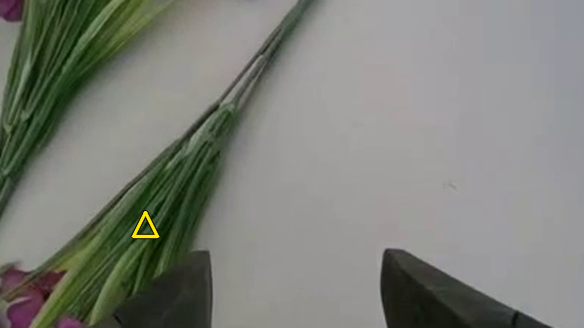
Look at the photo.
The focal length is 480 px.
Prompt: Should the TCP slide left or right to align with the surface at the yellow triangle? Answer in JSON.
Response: {"estimate": "left"}

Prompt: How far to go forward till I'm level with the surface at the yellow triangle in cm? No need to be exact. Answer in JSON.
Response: {"estimate_cm": 10}

